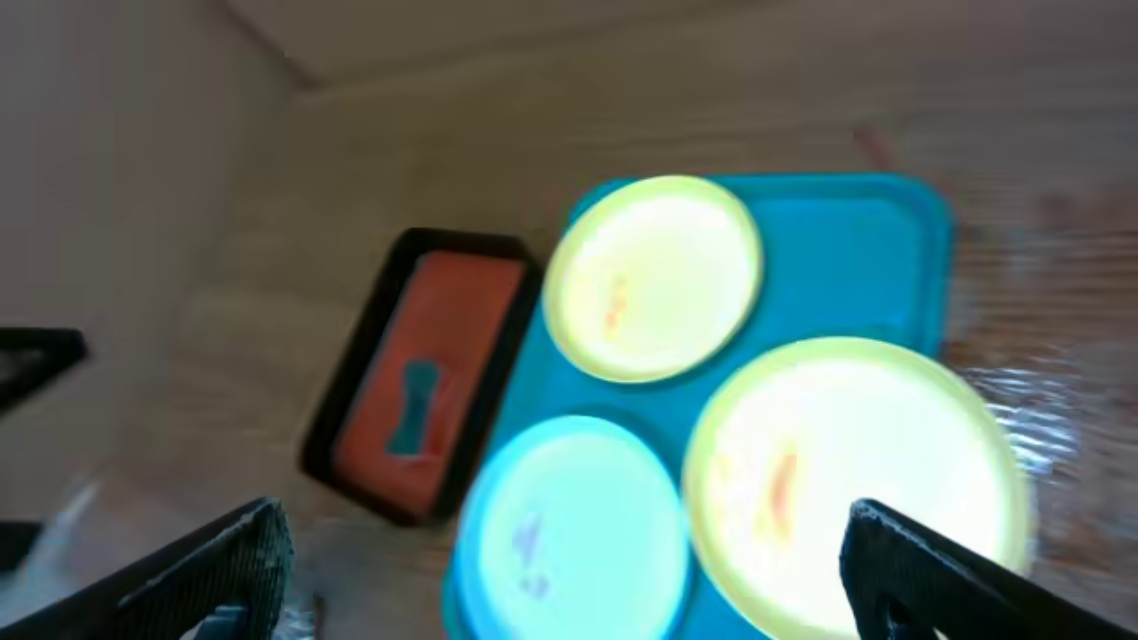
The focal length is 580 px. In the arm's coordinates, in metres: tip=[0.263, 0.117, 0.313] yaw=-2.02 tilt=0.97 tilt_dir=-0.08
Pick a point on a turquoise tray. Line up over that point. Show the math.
Turquoise tray: at (856, 230)
Going straight down, the gripper lands at: (806, 576)
Error right in the picture ≈ 0.070 m
Error up in the picture ≈ 0.227 m
Picture right, in the arm's axes = (cos(yaw), sin(yaw)) = (cos(-2.02), sin(-2.02)) = (-0.434, -0.901)
Picture up, in the arm's axes = (-sin(yaw), cos(yaw)) = (0.901, -0.434)
Move = error right × picture right + error up × picture up = 0.070 × (-0.434, -0.901) + 0.227 × (0.901, -0.434) = (0.174, -0.162) m
New position = tip + move = (0.263, 0.117) + (0.174, -0.162) = (0.437, -0.045) m
Distance to move = √(0.174² + (-0.162)²) = 0.238 m
Lined up before moving (within 0.02 m)? 0.238 ≥ 0.02, so no
